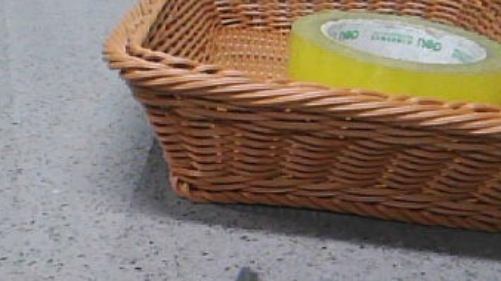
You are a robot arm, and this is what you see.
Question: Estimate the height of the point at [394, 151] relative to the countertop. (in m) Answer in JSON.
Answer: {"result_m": 0.044}

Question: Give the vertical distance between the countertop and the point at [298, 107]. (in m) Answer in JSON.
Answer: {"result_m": 0.062}

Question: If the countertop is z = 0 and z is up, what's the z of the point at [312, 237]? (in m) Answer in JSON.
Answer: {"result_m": 0.000}

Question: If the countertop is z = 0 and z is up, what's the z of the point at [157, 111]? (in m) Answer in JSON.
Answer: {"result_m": 0.047}

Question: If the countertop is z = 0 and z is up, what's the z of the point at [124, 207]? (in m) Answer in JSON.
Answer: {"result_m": 0.000}

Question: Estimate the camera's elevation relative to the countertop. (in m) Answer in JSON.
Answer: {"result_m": 0.150}

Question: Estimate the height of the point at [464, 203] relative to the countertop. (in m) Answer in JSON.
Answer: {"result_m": 0.018}

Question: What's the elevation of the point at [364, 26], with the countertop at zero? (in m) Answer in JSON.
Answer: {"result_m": 0.060}

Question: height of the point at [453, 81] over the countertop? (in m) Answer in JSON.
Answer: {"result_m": 0.061}

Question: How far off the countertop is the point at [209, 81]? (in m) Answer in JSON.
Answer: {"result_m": 0.067}

